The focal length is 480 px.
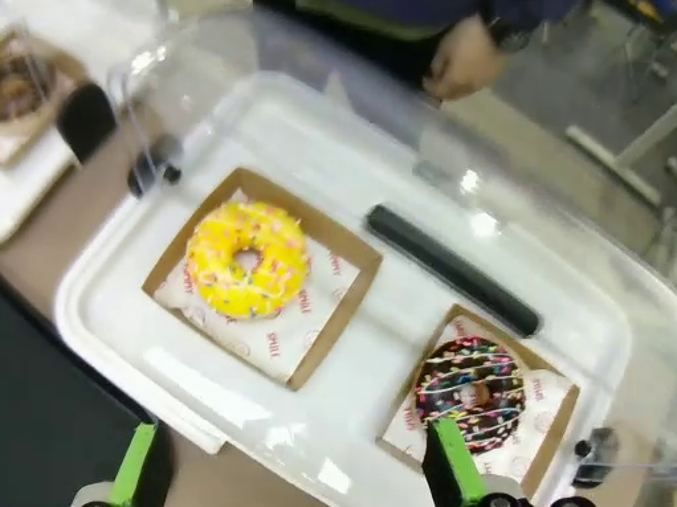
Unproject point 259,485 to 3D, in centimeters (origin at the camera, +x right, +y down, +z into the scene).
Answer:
(-6.1, 17.8, 33.7)

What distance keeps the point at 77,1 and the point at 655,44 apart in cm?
270.7

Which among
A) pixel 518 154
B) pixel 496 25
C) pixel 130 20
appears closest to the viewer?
pixel 130 20

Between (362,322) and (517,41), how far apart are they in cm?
39.3

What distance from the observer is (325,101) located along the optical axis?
24.3 centimetres

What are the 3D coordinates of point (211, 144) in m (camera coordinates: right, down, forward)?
(-0.113, -0.098, 0.410)

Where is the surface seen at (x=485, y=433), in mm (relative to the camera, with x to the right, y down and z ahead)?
(112, 134, 332)

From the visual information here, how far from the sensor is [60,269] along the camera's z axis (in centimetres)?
36.3

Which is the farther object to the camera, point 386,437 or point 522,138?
point 522,138

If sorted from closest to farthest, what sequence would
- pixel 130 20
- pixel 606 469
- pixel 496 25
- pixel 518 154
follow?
pixel 130 20 < pixel 606 469 < pixel 496 25 < pixel 518 154

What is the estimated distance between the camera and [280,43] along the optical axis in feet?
0.861

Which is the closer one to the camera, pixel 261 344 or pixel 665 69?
pixel 261 344

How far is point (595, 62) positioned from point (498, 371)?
6.717ft

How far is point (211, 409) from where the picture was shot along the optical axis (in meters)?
0.344

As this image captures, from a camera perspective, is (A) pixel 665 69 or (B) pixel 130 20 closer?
(B) pixel 130 20

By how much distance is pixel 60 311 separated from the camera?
330 mm

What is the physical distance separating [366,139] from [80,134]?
0.280m

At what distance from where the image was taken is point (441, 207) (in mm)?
207

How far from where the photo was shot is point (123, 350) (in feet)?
1.134

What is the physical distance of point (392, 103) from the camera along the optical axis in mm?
246

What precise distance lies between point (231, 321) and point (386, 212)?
207mm

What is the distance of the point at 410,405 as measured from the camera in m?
0.357

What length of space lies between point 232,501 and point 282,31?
1.096 ft
